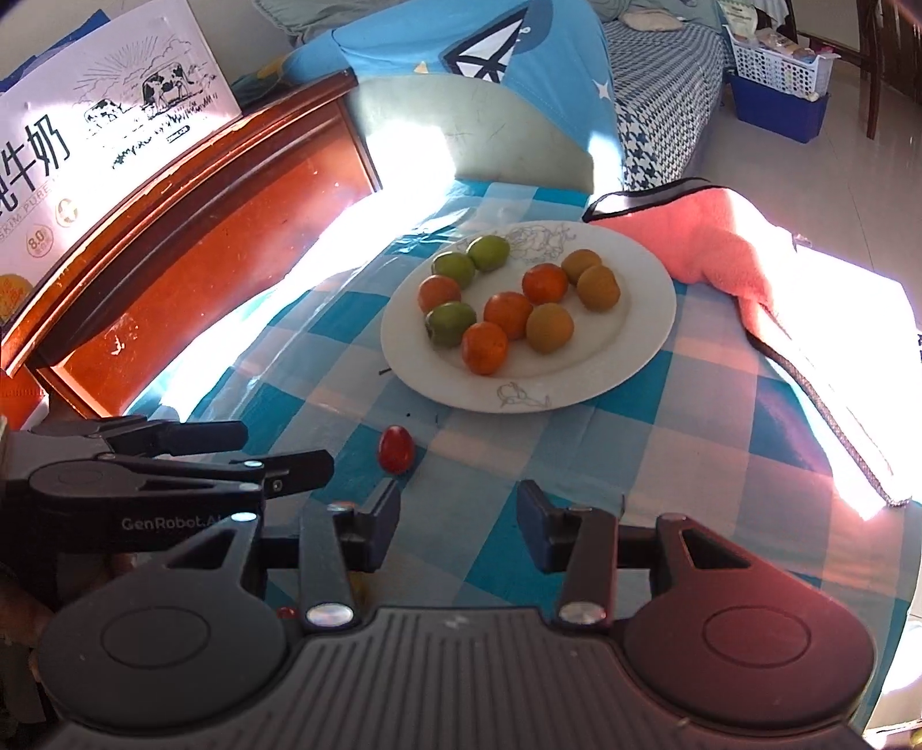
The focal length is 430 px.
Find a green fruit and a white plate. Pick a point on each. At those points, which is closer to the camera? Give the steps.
Green fruit: pixel (446, 323), depth ≈ 27.1 cm
White plate: pixel (609, 345), depth ≈ 24.6 cm
Comparison: 24.6 < 27.1
Answer: white plate
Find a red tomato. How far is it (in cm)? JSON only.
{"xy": [395, 446], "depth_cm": 23.3}
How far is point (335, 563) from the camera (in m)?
0.07
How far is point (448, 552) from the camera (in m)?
0.20
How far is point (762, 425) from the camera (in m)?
0.19
